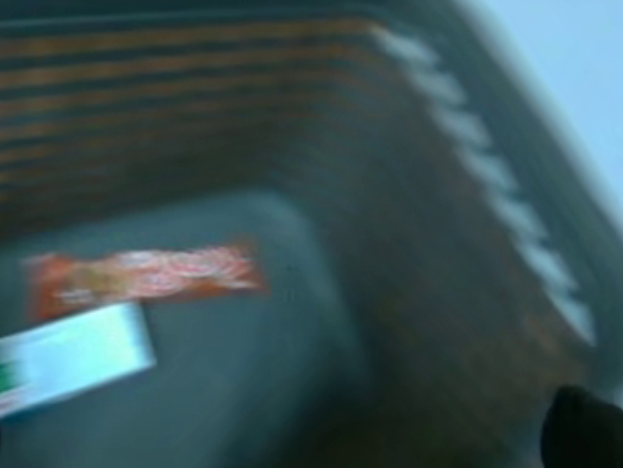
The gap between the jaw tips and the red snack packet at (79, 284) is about 39cm.
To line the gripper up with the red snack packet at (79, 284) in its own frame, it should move 15cm left and 18cm down.
